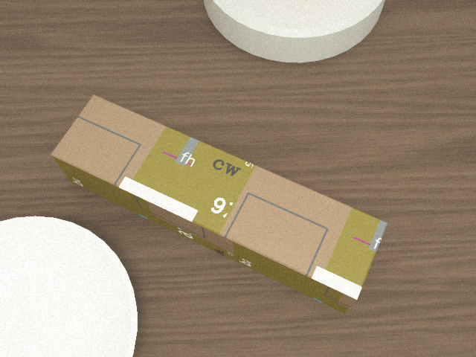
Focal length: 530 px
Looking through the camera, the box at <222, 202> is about 29.7cm away.
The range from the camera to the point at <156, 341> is 30.4cm.
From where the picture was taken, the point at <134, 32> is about 39.8cm away.
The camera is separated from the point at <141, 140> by 31.4cm.
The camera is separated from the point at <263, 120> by 36.5cm.
